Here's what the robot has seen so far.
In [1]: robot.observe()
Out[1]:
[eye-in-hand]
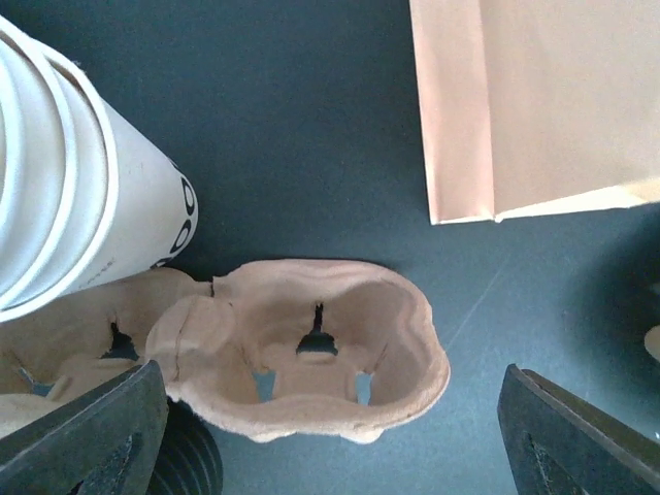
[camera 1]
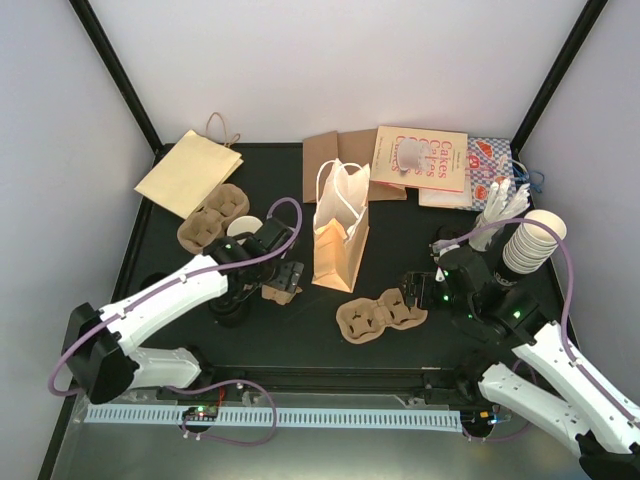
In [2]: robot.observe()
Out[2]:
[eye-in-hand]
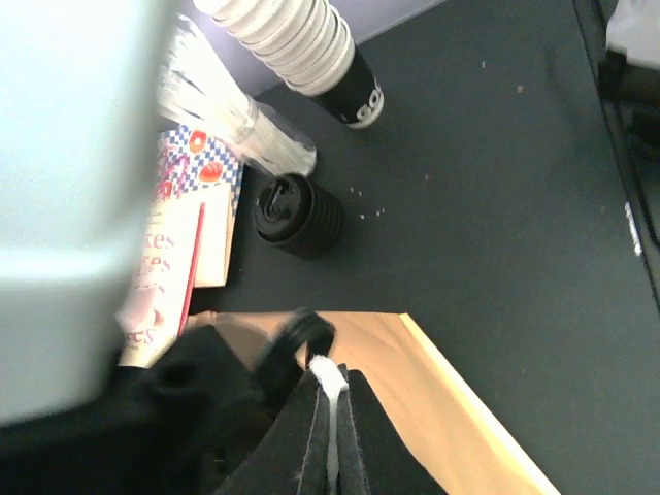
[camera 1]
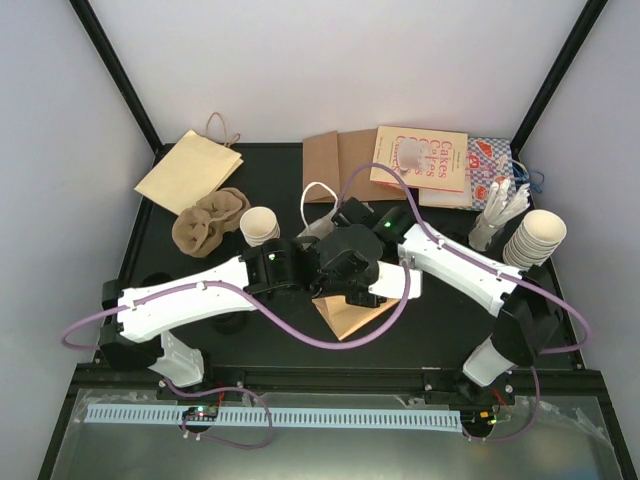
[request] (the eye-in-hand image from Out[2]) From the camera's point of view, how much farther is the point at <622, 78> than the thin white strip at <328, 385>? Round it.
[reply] About 0.16 metres.
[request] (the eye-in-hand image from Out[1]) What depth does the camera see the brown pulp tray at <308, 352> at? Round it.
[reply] The camera is 0.22 metres from the brown pulp tray at <308, 352>.
